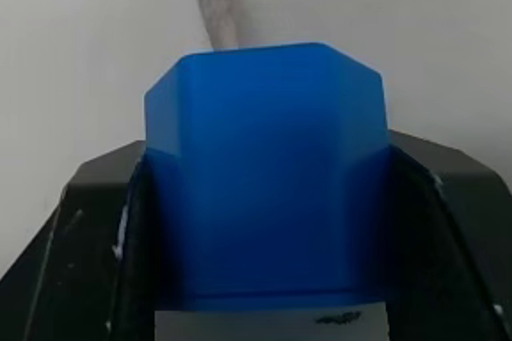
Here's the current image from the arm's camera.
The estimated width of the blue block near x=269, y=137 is 2.7 cm.
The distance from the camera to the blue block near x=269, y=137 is 7.7 cm.
